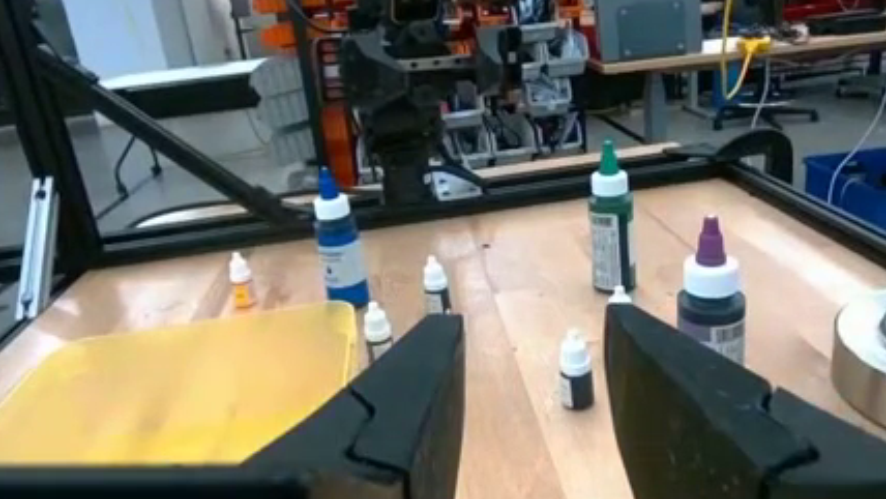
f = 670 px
**Question:** Are my fingertips within 36 inches of the green bottle? Write 1 for yes and 0 for no.
**Answer:** 1

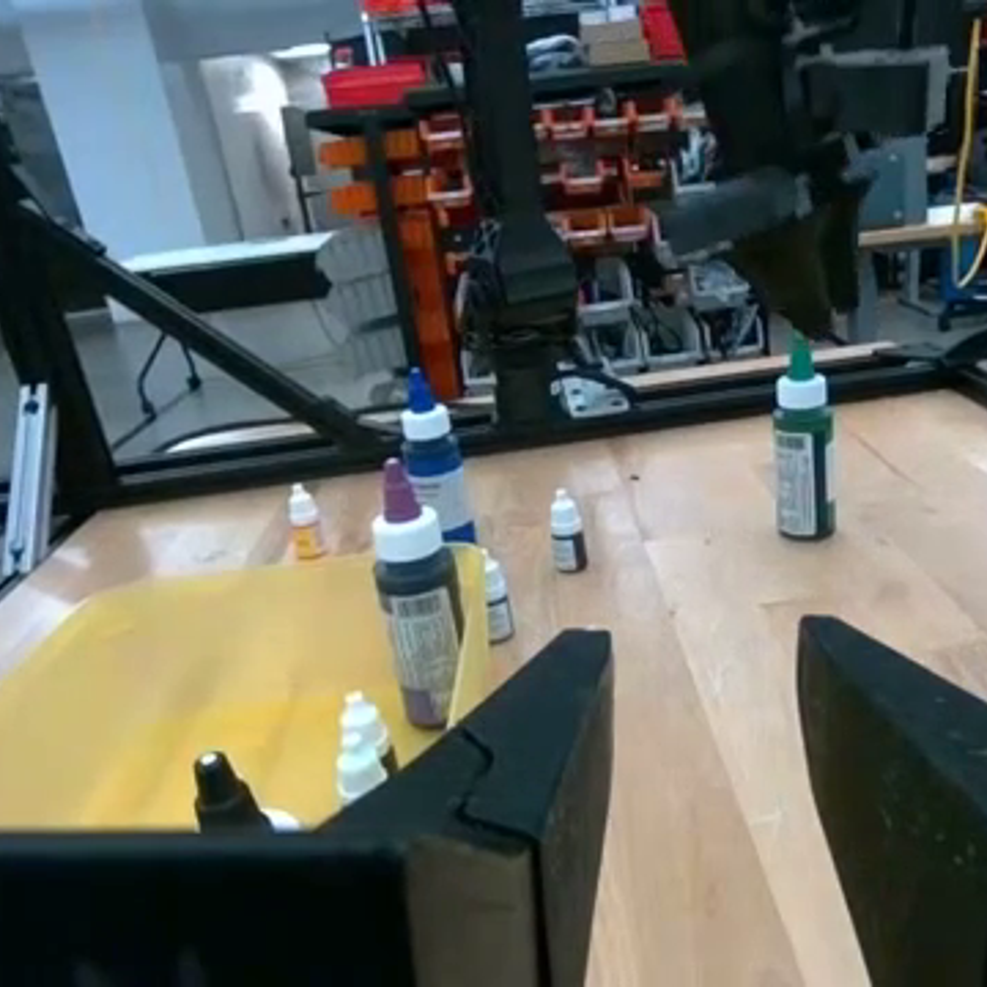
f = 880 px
**Question:** Are my fingertips within 20 inches of the purple-capped bottle at (412, 557)? Write 1 for yes and 0 for no.
**Answer:** 1

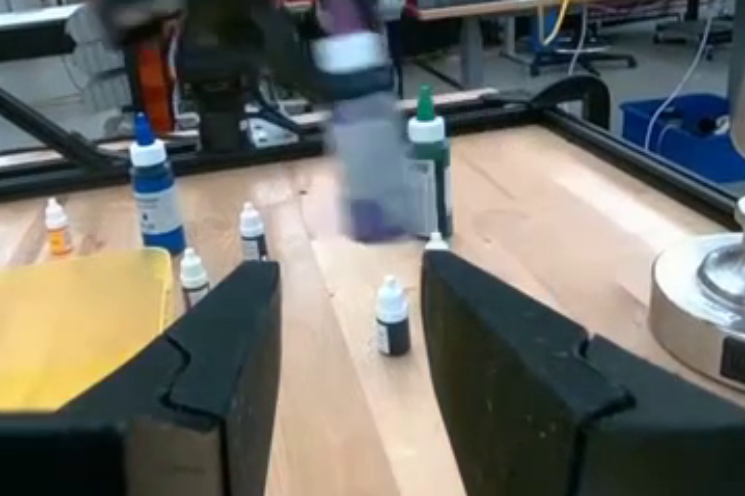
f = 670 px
**Question:** Are my fingertips within 20 inches of the green bottle? Write 1 for yes and 0 for no.
**Answer:** 1

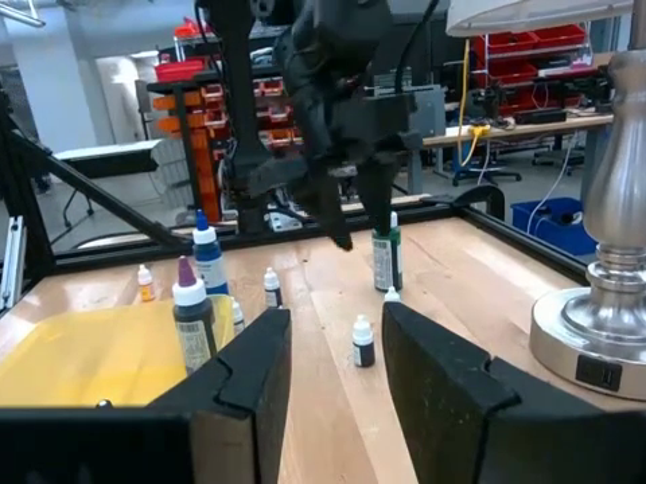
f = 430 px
**Question:** Are my fingertips within 8 inches of the white cap at (364, 335)? Write 1 for yes and 0 for no.
**Answer:** 0

